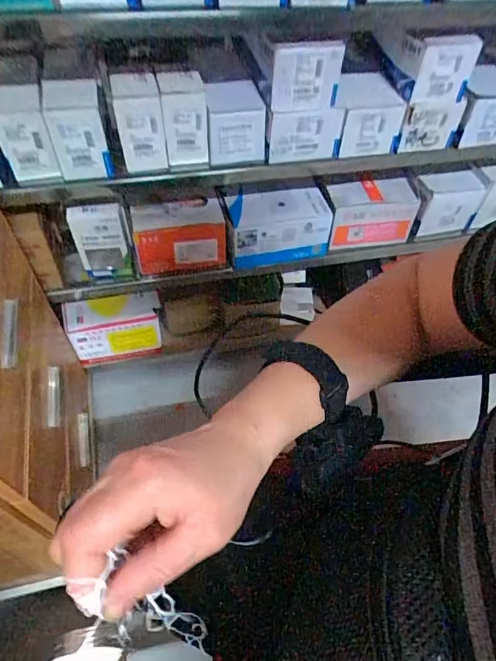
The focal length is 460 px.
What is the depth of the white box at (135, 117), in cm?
68.5
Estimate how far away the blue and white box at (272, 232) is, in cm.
89.2
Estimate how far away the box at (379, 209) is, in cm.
93.0
